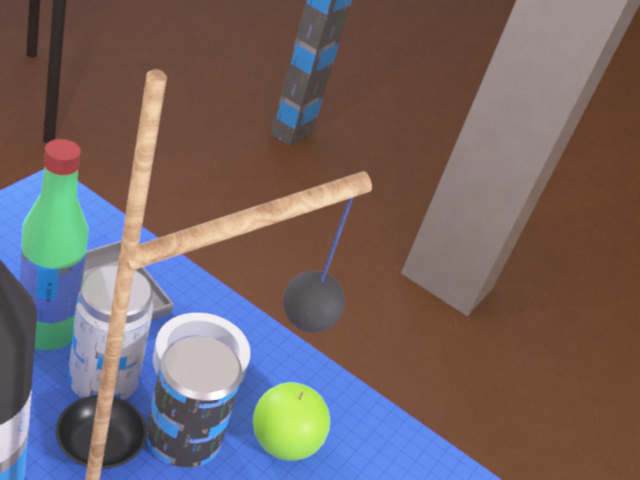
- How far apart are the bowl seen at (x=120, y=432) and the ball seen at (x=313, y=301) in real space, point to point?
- 33.0 cm.
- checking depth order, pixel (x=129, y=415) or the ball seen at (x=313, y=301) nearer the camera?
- The ball seen at (x=313, y=301).
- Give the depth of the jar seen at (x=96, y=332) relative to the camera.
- 83.0 cm.
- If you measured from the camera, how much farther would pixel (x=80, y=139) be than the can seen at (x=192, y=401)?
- 146.0 cm.
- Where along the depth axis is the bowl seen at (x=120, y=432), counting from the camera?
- 87.7 cm.
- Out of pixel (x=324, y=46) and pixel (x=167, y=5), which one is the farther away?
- Pixel (x=167, y=5).
